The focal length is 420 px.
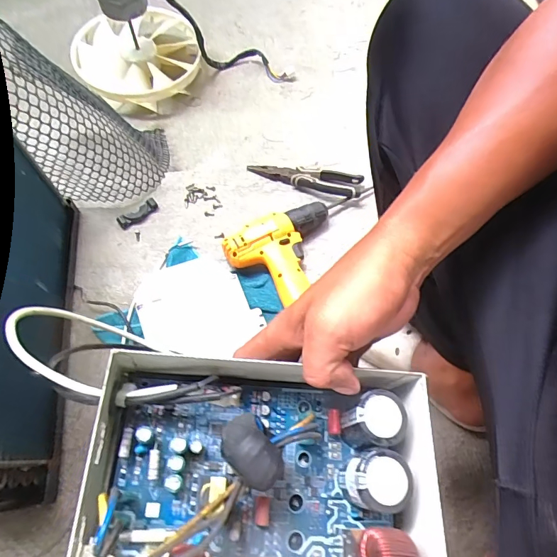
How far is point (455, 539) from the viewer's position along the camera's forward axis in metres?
0.540

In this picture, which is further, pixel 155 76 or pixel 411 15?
pixel 155 76

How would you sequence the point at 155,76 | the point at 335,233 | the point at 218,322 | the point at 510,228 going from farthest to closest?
the point at 155,76 → the point at 335,233 → the point at 218,322 → the point at 510,228

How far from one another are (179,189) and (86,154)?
0.160 meters

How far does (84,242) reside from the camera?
70.4cm

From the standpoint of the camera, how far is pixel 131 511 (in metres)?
0.254

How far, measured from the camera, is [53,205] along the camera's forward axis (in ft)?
2.153

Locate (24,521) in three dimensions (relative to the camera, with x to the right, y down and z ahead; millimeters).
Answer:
(-328, 314, 544)

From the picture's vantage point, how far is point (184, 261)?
682mm

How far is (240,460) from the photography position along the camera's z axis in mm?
226

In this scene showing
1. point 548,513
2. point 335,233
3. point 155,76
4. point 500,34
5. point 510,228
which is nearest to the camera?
point 548,513

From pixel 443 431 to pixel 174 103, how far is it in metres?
0.855

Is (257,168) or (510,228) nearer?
(510,228)

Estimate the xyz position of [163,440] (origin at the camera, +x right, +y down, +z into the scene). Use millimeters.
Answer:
(-75, 106, 273)

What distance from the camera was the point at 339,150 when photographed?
0.868 metres

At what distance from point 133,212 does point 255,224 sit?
0.221 m

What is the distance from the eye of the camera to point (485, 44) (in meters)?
0.364

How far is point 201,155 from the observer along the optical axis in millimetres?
912

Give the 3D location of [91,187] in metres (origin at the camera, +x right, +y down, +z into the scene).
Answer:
(-0.304, -0.148, 0.679)

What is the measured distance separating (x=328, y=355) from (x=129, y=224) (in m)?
0.566

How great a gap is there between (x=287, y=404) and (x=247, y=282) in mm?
374

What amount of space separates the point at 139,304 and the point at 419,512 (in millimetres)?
475

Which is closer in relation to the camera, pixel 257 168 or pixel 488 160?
pixel 488 160
